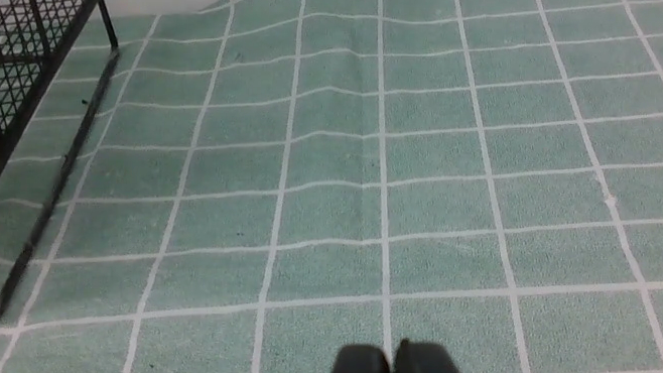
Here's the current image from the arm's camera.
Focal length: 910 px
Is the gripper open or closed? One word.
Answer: Closed
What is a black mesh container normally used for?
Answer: It is normally used for holding or storing items.
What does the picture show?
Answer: A green surface with a grid of white lines, part of a black mesh object at the upper left, and dark gripper tips at the bottom edge.
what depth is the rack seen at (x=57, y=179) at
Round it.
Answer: 18 in
